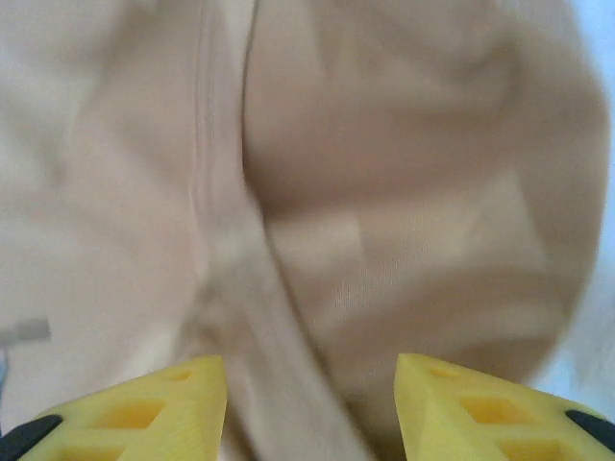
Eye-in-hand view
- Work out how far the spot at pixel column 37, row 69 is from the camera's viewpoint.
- Maybe 12.0 centimetres.
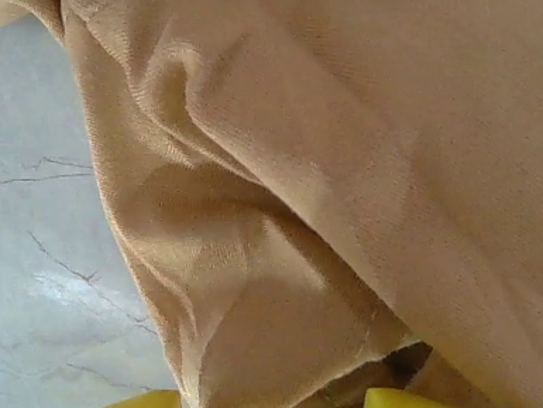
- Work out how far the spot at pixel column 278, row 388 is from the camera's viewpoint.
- Maybe 8.9 centimetres.
